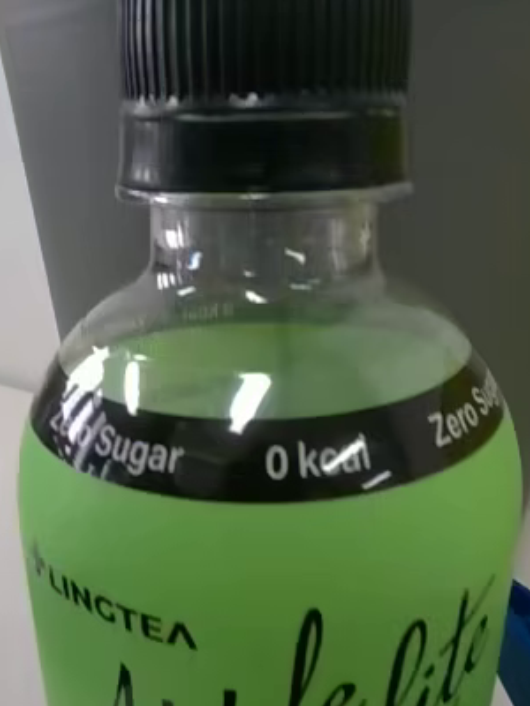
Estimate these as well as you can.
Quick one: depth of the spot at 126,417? roughly 2.6 inches
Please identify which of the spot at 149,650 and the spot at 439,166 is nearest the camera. the spot at 149,650
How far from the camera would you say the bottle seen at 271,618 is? roughly 2.4 inches
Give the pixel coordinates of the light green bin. I can't spot any light green bin.
